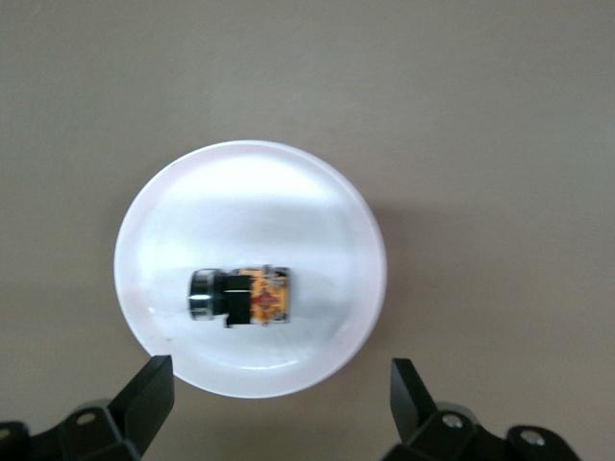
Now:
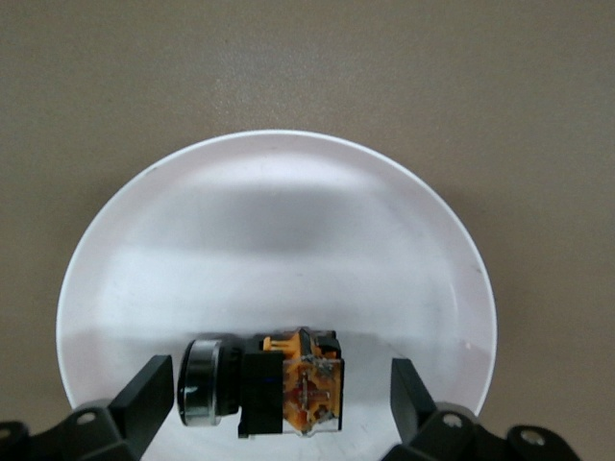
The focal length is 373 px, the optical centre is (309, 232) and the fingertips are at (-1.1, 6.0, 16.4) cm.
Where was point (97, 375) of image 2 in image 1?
[138, 295]
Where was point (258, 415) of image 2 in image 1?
[236, 312]
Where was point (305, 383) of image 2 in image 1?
[265, 293]
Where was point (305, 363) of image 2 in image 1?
[265, 280]
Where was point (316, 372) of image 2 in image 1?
[273, 286]
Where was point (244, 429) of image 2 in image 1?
[229, 321]
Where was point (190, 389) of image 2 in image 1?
[196, 296]
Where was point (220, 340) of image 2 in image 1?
[214, 270]
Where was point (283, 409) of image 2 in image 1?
[251, 308]
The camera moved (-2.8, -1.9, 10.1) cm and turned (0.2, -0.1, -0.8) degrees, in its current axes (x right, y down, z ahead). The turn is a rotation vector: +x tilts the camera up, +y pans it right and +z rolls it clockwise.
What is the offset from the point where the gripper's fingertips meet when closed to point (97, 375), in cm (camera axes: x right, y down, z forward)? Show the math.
Same point in image 1: (138, 295)
Lens distortion: small
Corrected for the turn = (138, 295) rotated by (-0.2, 0.1, 0.8) degrees = (138, 294)
Disparity in y = 294 − 375 = -81 px
Pixels from centre = 294 − 232 = 62 px
Depth = (focal length × move down − pixels from centre × move ahead) / disparity = (373 × (-1.9) − 62 × 10.1) / (-81) = (-708.7 − 626.2) / (-81) = -1334.9 / (-81) = 16.5 cm
Right of the camera = (x − centre x) × depth / focal length = (97 − 309) × 16.5 / 373 = -9.4 cm
Down from the camera = (y − centre y) × depth / focal length = (375 − 232) × 16.5 / 373 = 6.3 cm
From the fingertips = (right, down, depth) − fingertips = (-9.4, 6.3, 16.5) − (-1.1, 6.0, 16.4) = (-8.3, 0.3, 0.1) cm
Is that point where the fingertips would close? no
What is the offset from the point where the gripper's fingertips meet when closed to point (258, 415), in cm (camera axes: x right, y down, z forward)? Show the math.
Same point in image 1: (236, 312)
Lens distortion: small
Corrected for the turn = (236, 312) rotated by (-0.2, 0.1, 0.8) degrees = (236, 312)
Disparity in y = 312 − 415 = -103 px
Pixels from centre = 312 − 232 = 80 px
Depth = (focal length × move down − pixels from centre × move ahead) / disparity = (373 × (-1.9) − 80 × 10.1) / (-103) = (-708.7 − 808) / (-103) = -1516.7 / (-103) = 14.7 cm
Right of the camera = (x − centre x) × depth / focal length = (258 − 309) × 14.7 / 373 = -2.0 cm
Down from the camera = (y − centre y) × depth / focal length = (415 − 232) × 14.7 / 373 = 7.2 cm
From the fingertips = (right, down, depth) − fingertips = (-2.0, 7.2, 14.7) − (-1.1, 6.0, 16.4) = (-0.9, 1.2, -1.7) cm
Is that point where the fingertips would close? maybe
